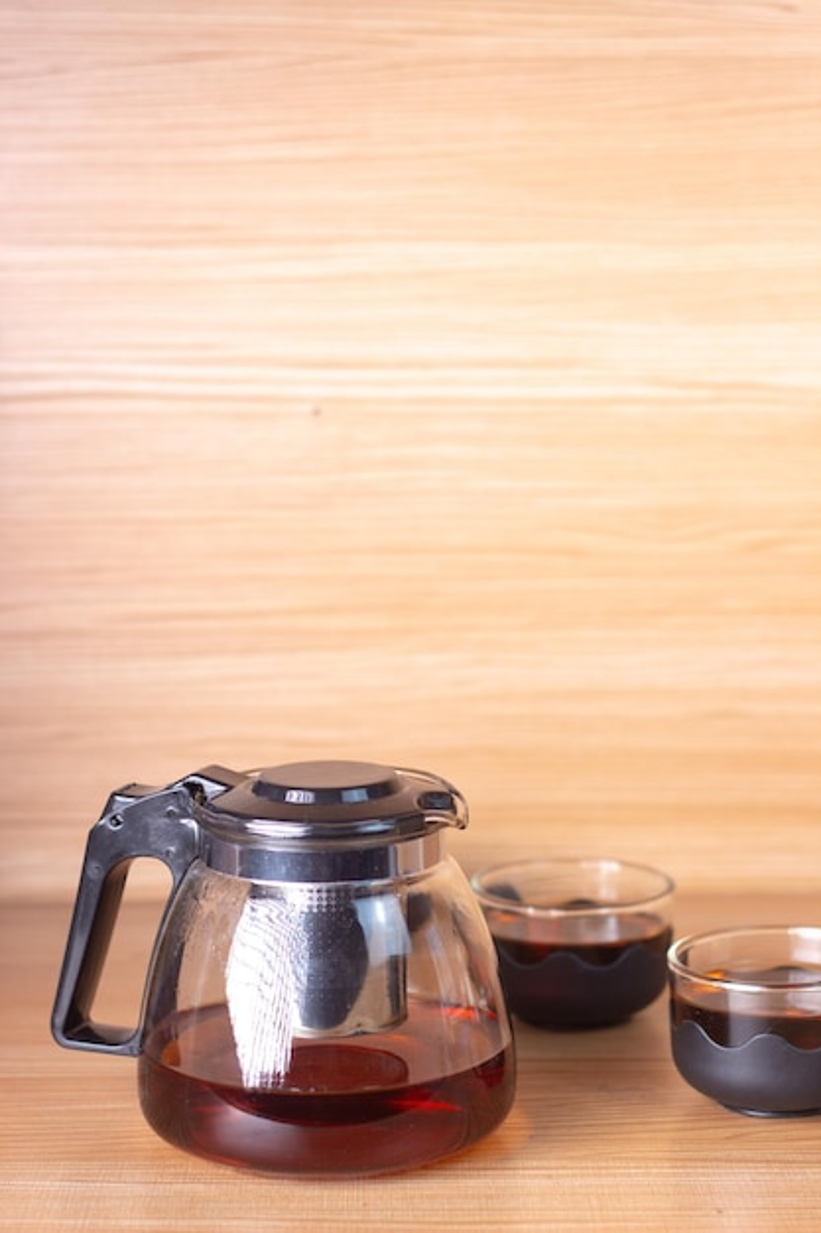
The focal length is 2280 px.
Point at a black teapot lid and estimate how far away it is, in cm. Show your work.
Position in the image: (325, 806)
Edges: (197, 806), (465, 806)
Apparent size = 465 - 197 = 268 px
Physical size ≈ 9.2 cm
Distance = focal length * physical size / apparent size = 2280 * 9.2 / 268 = 78.3 cm
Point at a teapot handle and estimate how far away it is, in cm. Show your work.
Position in the image: (103, 901)
Edges: (67, 1046), (154, 788)
Apparent size = sqrt((154 - 67)^2 + (1046 - 788)^2) = 272 px
Physical size ≈ 9.7 cm
Distance = focal length * physical size / apparent size = 2280 * 9.7 / 272 = 81.3 cm
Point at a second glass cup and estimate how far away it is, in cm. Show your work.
Position in the image: (577, 938)
Edges: (483, 908), (666, 964)
Apparent size = sqrt((666 - 483)^2 + (964 - 908)^2) = 191 px
Physical size ≈ 7.7 cm
Distance = focal length * physical size / apparent size = 2280 * 7.7 / 191 = 91.9 cm
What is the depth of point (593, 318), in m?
1.057
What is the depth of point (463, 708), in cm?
107.0
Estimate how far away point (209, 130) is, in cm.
104.3
